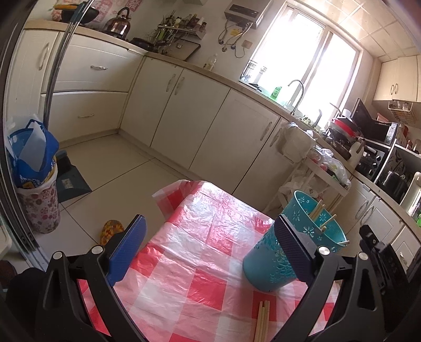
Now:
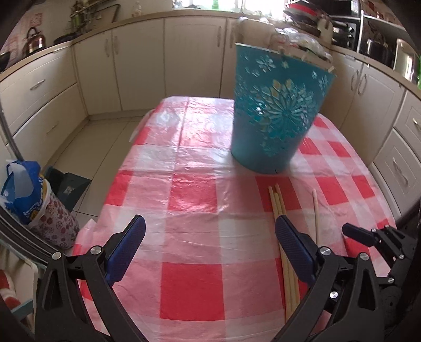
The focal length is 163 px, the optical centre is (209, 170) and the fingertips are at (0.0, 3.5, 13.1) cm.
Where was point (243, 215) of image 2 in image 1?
[237, 317]
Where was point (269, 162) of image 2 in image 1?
[268, 285]
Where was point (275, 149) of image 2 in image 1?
[278, 279]
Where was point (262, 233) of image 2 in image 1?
[245, 332]
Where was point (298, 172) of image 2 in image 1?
[284, 294]
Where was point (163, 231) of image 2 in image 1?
[179, 312]
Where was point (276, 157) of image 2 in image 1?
[275, 283]
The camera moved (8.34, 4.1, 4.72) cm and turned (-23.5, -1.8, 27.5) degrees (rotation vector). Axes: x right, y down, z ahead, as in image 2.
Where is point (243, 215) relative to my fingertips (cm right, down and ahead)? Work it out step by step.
Same point in image 1: (237, 317)
Lens distortion: too large to triangulate
Estimated depth ≈ 17.4 cm
Right of the camera ≈ 3.9 cm
Down from the camera ≈ 5.0 cm
Offset = (right, down, depth) - fingertips = (3.9, 5.0, 17.4) - (0.0, 3.5, 13.1) = (3.9, 1.5, 4.3) cm
Between the fingers? no
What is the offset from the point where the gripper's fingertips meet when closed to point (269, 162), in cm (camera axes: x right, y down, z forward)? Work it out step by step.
Same point in image 1: (268, 285)
Lens distortion: too large to triangulate
Estimated depth ≈ 20.6 cm
Right of the camera ≈ 7.9 cm
Down from the camera ≈ -1.1 cm
Offset = (right, down, depth) - fingertips = (7.9, -1.1, 20.6) - (0.0, 3.5, 13.1) = (7.9, -4.6, 7.5) cm
Between the fingers? no
